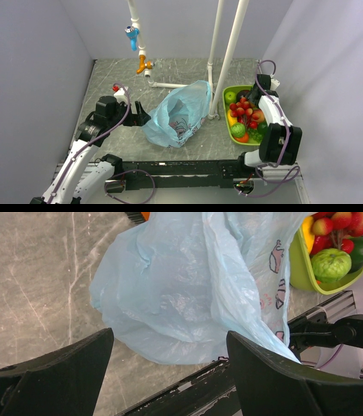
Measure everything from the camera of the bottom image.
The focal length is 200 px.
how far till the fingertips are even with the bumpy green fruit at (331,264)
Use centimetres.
25.4 cm.

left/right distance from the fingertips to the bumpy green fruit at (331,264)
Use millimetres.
324 mm to the right.

